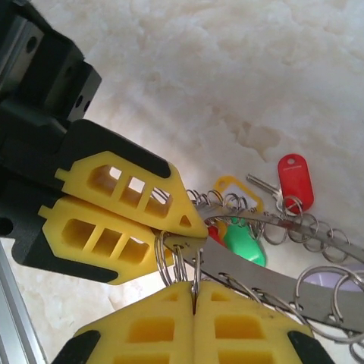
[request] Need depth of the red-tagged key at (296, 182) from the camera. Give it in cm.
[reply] 21.8 centimeters.
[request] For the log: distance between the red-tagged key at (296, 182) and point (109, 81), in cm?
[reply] 25.9 centimeters.
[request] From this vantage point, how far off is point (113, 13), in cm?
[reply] 41.1 centimeters.
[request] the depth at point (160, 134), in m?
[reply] 0.303 meters.
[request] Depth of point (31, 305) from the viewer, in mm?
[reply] 303 millimeters.
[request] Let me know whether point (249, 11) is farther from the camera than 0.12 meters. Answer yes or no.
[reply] Yes.
